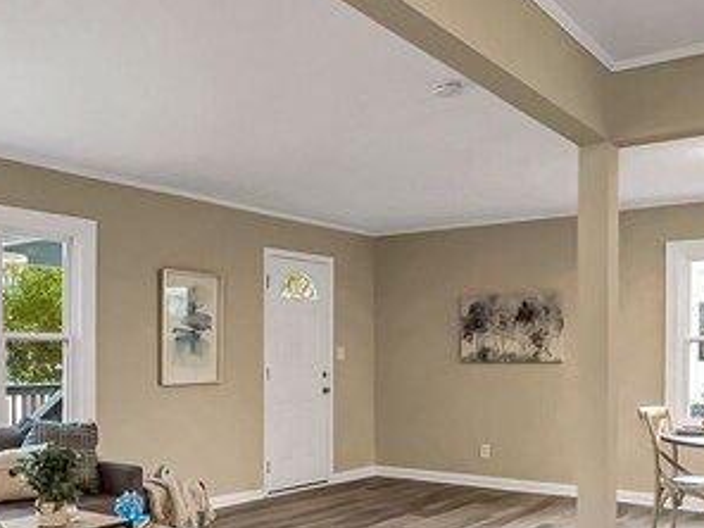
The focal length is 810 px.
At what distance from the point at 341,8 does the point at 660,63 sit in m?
1.47

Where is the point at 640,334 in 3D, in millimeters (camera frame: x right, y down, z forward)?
(2416, 631, 7335)

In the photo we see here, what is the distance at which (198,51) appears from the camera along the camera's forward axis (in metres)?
3.55

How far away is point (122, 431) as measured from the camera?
5.71 metres

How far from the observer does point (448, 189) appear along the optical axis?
6602 millimetres

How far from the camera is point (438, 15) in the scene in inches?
98.5

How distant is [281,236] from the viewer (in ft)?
24.5

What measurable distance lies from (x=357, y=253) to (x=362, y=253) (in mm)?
86

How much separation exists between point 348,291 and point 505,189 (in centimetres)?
225

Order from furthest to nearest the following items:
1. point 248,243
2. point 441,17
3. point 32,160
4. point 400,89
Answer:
1. point 248,243
2. point 32,160
3. point 400,89
4. point 441,17

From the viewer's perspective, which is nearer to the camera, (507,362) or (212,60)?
(212,60)

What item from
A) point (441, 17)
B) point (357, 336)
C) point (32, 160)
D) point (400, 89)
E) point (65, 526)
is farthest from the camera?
point (357, 336)

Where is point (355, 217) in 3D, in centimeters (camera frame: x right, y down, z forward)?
(0, -41, 777)

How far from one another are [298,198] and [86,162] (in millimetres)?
1950

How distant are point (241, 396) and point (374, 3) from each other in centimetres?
502

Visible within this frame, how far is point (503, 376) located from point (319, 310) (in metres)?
1.84

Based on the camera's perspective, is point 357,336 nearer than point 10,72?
No

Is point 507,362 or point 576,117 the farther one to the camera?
point 507,362

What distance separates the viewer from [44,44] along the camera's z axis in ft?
11.1

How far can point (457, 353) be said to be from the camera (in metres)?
8.15

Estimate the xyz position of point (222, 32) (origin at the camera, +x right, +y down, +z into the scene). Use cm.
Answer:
(-53, -92, 337)

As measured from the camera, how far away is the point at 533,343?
7.80m

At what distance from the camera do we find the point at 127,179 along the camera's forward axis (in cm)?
589
